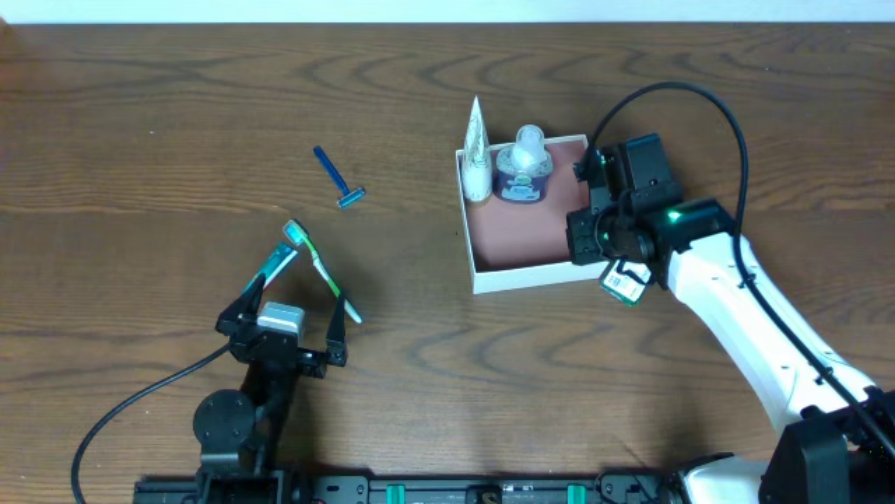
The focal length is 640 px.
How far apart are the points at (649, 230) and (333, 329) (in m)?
0.352
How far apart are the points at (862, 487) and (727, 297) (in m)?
0.157
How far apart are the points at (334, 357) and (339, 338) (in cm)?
3.2
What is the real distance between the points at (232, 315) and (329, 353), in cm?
11.2
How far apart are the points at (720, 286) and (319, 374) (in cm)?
43.4
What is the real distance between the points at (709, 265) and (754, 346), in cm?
8.0
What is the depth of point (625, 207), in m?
0.706
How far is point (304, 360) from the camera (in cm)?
68.8
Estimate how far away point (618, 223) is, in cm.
68.0
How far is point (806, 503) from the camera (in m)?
0.423
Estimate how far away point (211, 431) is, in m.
0.587
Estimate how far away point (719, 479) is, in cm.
61.1
